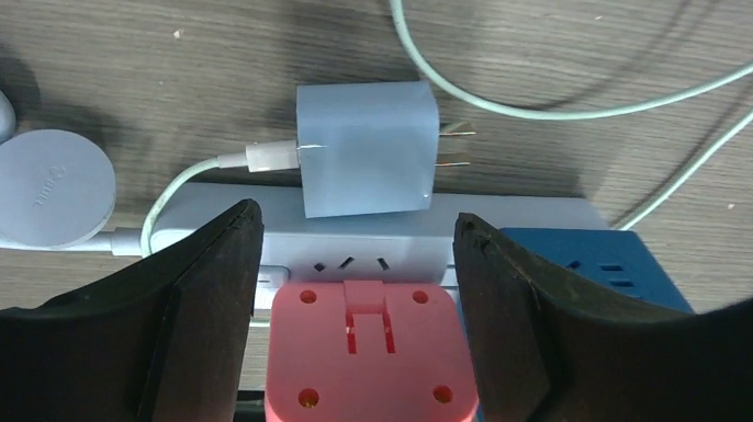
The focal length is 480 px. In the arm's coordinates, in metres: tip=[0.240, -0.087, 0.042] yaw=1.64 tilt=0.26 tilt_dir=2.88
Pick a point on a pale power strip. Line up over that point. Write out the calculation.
Pale power strip: pixel (389, 247)
Going straight down, the gripper lands at: (356, 207)
Gap right in the image ≈ 0.011 m
Gap up in the image ≈ -0.020 m
Image right, in the arm's axes = (cos(yaw), sin(yaw)) = (cos(1.64), sin(1.64)) = (-0.069, 0.998)
Image up, in the arm's axes = (-sin(yaw), cos(yaw)) = (-0.998, -0.069)
Move = gap right · image right + gap up · image up = 0.011 · (-0.069, 0.998) + (-0.020) · (-0.998, -0.069) = (0.019, 0.012) m
Target = tip + move = (0.240, -0.087) + (0.019, 0.012) = (0.259, -0.075) m
Length of the move = √(0.019² + 0.012²) = 0.022 m
Lined up already (within 0.02 m)? 0.022 ≥ 0.02, so no
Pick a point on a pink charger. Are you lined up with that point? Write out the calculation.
Pink charger: pixel (369, 356)
Going straight down, the gripper lands at: (356, 207)
Gap right in the image ≈ 0.001 m
Gap up in the image ≈ -0.033 m
Image right, in the arm's axes = (cos(yaw), sin(yaw)) = (cos(1.64), sin(1.64)) = (-0.069, 0.998)
Image up, in the arm's axes = (-sin(yaw), cos(yaw)) = (-0.998, -0.069)
Move = gap right · image right + gap up · image up = 0.001 · (-0.069, 0.998) + (-0.033) · (-0.998, -0.069) = (0.033, 0.003) m
Target = tip + move = (0.240, -0.087) + (0.033, 0.003) = (0.273, -0.084) m
Length of the move = √(0.033² + 0.003²) = 0.033 m
Lined up (within 0.02 m)? 0.033 ≥ 0.02, so no
